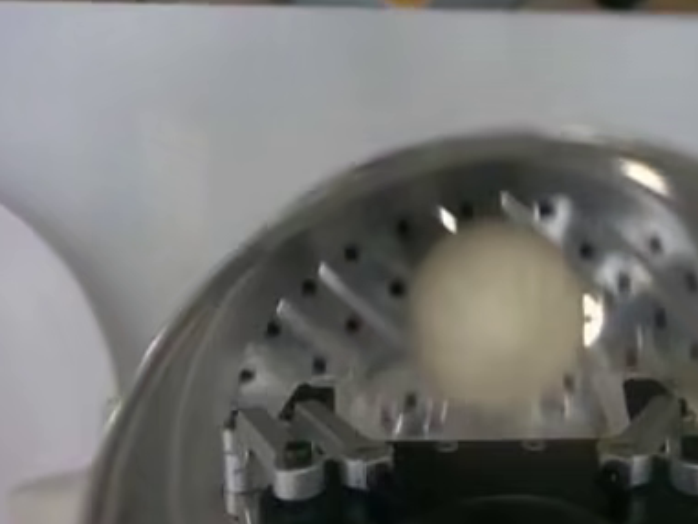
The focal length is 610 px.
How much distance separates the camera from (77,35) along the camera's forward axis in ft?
1.305

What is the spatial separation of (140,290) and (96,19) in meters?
0.171

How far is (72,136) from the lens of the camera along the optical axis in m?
0.406

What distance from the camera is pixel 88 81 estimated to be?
0.401 metres

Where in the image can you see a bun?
(499, 310)

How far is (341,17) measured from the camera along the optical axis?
390 mm

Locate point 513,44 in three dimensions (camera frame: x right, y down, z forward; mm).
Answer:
(110, -145, 386)

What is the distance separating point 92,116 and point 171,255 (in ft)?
0.323

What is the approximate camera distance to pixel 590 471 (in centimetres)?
14.7

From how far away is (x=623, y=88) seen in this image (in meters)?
0.386

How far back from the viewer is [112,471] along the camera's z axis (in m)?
0.207

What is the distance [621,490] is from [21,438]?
0.399 m

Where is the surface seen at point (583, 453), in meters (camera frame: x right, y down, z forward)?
(0.062, 0.051, 0.154)

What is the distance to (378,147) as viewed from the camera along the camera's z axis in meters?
0.400

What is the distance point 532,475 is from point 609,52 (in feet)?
1.088
